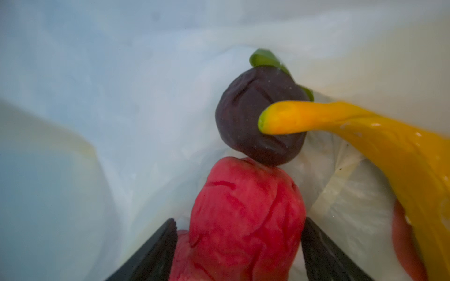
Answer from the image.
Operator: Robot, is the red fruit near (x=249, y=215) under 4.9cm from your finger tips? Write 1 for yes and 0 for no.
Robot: 1
